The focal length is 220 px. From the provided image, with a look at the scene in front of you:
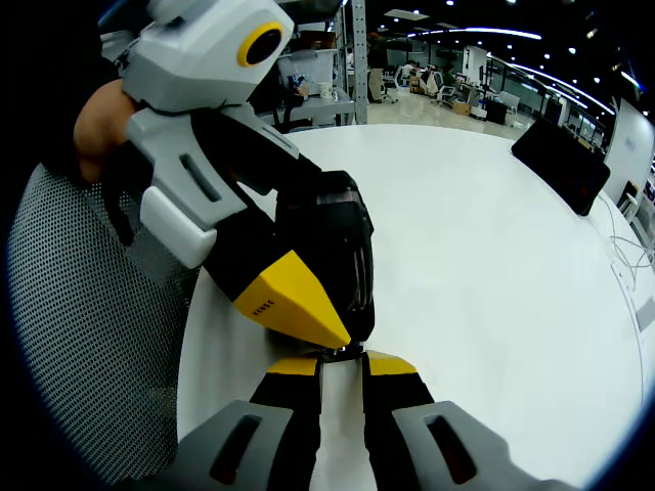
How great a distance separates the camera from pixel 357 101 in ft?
2.435

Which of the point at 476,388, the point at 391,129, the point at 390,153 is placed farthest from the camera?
the point at 391,129

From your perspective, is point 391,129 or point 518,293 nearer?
point 518,293

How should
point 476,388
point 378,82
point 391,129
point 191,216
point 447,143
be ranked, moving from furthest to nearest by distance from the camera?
point 378,82 > point 391,129 > point 447,143 > point 476,388 > point 191,216

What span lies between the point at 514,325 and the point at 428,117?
3.809 metres

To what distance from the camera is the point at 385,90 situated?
3.549 meters

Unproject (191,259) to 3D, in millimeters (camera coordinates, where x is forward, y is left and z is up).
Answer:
(66, 52, -3)

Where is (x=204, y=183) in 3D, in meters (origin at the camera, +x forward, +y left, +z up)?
(0.071, 0.052, 0.027)

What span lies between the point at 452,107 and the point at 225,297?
505.9 cm

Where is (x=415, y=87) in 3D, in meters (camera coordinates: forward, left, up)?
(4.025, -1.979, 4.111)

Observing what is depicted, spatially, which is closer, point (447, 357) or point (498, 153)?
point (447, 357)

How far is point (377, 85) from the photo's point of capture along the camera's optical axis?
3191 millimetres

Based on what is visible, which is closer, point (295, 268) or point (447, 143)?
point (295, 268)

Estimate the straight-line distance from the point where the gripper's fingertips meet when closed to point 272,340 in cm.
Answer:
4.7

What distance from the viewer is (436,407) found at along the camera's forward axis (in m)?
0.052

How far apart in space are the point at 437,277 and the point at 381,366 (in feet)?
0.315

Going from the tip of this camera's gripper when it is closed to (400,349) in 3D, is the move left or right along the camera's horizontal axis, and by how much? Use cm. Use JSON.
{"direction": "right", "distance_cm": 3.7}

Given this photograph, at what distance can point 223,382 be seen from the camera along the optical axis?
0.372 feet

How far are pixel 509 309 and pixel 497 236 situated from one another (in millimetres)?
84

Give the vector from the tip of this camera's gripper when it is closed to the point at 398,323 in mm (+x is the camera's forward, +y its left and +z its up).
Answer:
(11, -38, 13)

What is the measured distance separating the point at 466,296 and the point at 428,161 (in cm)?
22.0

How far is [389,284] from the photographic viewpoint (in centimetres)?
15.6

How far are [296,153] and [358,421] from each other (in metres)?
0.177

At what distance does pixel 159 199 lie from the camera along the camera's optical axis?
5.6cm

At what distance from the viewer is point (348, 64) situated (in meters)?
1.011

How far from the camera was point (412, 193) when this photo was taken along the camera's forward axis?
0.228 m

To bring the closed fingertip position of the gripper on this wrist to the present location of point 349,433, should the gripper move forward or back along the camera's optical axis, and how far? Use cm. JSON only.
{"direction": "back", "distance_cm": 3.3}
